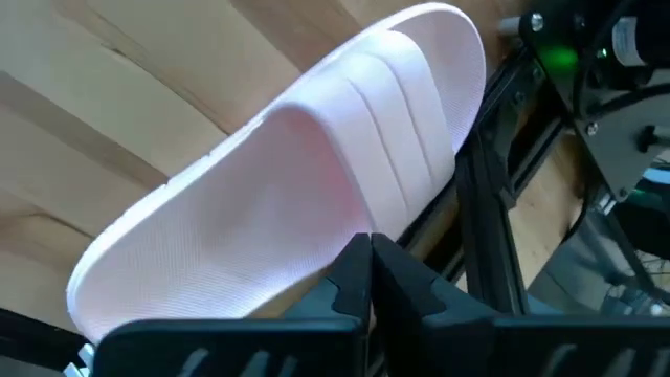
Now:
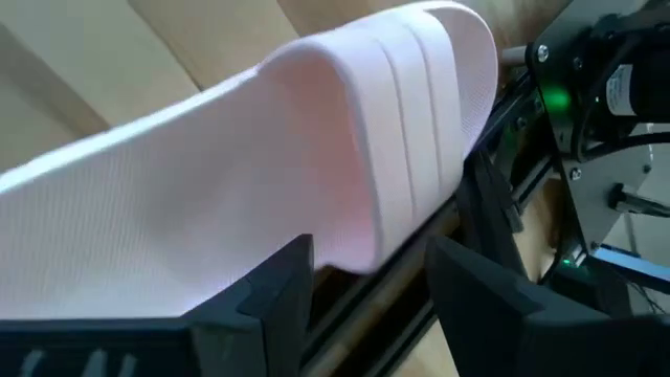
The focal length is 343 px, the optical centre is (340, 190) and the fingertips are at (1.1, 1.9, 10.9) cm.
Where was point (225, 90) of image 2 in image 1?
[241, 138]
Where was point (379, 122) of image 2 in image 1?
[359, 148]
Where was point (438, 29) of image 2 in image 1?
[408, 49]
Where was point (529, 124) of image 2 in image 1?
[528, 95]
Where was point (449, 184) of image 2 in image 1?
[442, 176]
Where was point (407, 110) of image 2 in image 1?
[386, 130]
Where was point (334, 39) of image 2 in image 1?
[310, 91]
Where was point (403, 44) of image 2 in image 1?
[374, 76]
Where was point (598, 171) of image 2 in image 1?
[621, 120]
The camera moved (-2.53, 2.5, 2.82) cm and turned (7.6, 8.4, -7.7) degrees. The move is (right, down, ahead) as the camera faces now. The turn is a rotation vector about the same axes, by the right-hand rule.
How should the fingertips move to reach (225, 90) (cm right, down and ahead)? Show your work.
Same point in image 1: (241, 138)
Lens distortion: small
With the camera's turn undone = (241, 138) rotated by (-7.6, -8.4, 7.7) degrees = (191, 166)
Shift in y = 166 − 90 = 76 px
Pixels from centre = 166 − 190 = -24 px
Depth = (focal length × move down − pixels from centre × move ahead) ÷ shift = (343 × 2.5 − (-24) × 2.82) ÷ 76 = (857.5 − (-67.68)) ÷ 76 = 925.18 ÷ 76 = 12.2 cm
Right of the camera = (x − centre x) × depth ÷ focal length = (225 − 340) × 12.2 ÷ 343 = -4.1 cm
Down from the camera = (y − centre y) × depth ÷ focal length = (90 − 190) × 12.2 ÷ 343 = -3.6 cm
Offset = (right, down, depth) − fingertips = (-4.1, -3.6, 12.2) − (1.1, 1.9, 10.9) = (-5.2, -5.5, 1.3) cm
Between the fingers? no
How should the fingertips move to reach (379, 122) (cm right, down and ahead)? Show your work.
Same point in image 1: (359, 148)
Lens distortion: small
With the camera's turn undone = (359, 148) rotated by (-7.6, -8.4, 7.7) degrees = (311, 193)
Shift in y = 193 − 122 = 71 px
Pixels from centre = 193 − 190 = 3 px
Depth = (focal length × move down − pixels from centre × move ahead) ÷ shift = (343 × 2.5 − 3 × 2.82) ÷ 71 = (857.5 − 8.46) ÷ 71 = 849.04 ÷ 71 = 12.0 cm
Right of the camera = (x − centre x) × depth ÷ focal length = (379 − 340) × 12.0 ÷ 343 = 1.4 cm
Down from the camera = (y − centre y) × depth ÷ focal length = (122 − 190) × 12.0 ÷ 343 = -2.4 cm
Offset = (right, down, depth) − fingertips = (1.4, -2.4, 12.0) − (1.1, 1.9, 10.9) = (0.3, -4.3, 1.1) cm
Between the fingers? no
